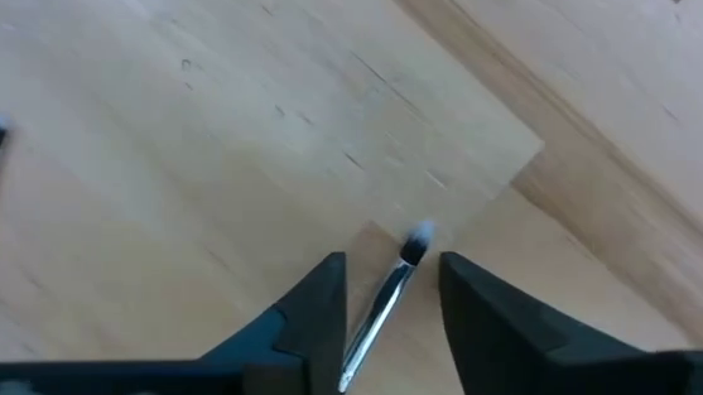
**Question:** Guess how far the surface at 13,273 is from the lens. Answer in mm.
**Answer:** About 115 mm

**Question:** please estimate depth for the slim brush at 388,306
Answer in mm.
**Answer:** About 107 mm

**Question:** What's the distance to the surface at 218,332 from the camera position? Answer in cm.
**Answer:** About 11.3 cm

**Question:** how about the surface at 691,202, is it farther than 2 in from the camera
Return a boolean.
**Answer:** True

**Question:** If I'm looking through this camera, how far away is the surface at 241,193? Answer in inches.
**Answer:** About 4.2 in

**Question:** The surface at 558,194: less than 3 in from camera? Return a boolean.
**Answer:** False

